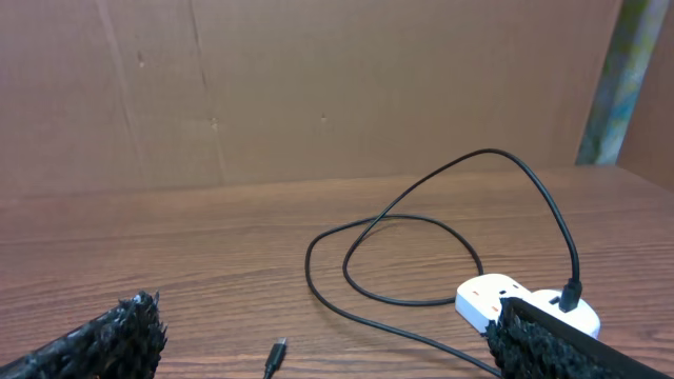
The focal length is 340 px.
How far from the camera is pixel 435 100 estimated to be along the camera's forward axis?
1.978 ft

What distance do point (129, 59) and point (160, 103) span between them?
0.082 meters

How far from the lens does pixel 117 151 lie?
61.9 centimetres

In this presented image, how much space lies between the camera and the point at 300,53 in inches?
22.24

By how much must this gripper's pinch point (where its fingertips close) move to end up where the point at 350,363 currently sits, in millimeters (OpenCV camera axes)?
(14, 116, 197)

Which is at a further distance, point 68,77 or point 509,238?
point 68,77

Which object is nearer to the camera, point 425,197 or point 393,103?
point 425,197

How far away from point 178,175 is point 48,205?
22.8 cm

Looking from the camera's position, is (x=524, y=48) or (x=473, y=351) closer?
(x=473, y=351)

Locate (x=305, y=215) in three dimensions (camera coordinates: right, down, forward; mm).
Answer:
(-43, 42, 528)

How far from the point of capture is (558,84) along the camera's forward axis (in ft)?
1.965

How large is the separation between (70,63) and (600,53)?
895 millimetres

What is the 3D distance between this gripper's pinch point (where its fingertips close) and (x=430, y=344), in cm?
24.1

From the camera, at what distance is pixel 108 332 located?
71mm

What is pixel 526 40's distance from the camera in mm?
568

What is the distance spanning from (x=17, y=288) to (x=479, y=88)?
72.3 cm

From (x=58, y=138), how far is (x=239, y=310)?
1.697 feet

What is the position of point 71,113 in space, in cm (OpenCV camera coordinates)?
(-45.9, -13.1, 59.0)

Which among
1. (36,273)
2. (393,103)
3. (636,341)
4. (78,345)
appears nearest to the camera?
(78,345)

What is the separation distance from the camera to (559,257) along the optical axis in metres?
0.408

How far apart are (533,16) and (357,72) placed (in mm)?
299

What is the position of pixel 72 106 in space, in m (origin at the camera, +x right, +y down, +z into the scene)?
(-0.454, -0.141, 0.586)

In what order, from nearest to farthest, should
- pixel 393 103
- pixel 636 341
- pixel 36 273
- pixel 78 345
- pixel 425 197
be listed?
1. pixel 78 345
2. pixel 636 341
3. pixel 36 273
4. pixel 425 197
5. pixel 393 103

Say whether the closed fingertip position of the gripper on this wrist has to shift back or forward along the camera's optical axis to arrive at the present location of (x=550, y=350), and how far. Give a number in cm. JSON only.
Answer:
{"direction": "back", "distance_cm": 2.2}

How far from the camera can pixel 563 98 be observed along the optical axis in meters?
0.610

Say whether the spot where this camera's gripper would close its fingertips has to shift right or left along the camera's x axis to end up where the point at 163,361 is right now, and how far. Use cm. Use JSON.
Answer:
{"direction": "left", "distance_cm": 15.2}

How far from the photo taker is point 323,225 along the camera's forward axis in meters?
0.499
